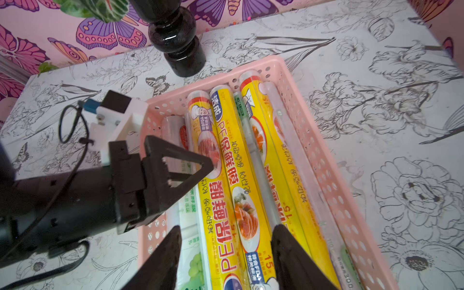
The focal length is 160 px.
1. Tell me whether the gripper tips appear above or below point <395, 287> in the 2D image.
above
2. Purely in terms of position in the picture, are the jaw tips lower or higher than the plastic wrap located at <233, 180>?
lower
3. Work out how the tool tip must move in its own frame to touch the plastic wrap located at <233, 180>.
right: 6 millimetres, then down: 49 millimetres, then forward: 107 millimetres
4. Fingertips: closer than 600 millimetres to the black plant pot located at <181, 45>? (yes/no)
yes
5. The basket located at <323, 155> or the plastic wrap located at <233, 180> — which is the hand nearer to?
the plastic wrap
